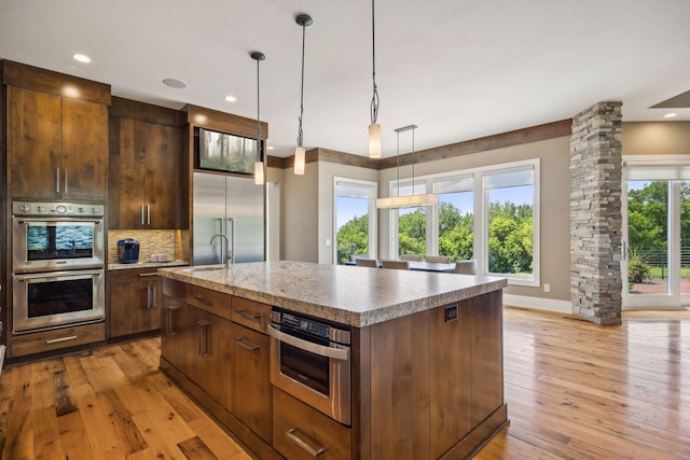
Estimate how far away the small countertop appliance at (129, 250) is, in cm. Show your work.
Edge pixels: (128, 238), (128, 263)
Real span: about 31.0 cm
Span in pixels = 263 - 238 = 25 px
Focal length: about 340 px
Distance = focal length * real span / span in pixels = 340 * 31.0 / 25 = 421.6 cm
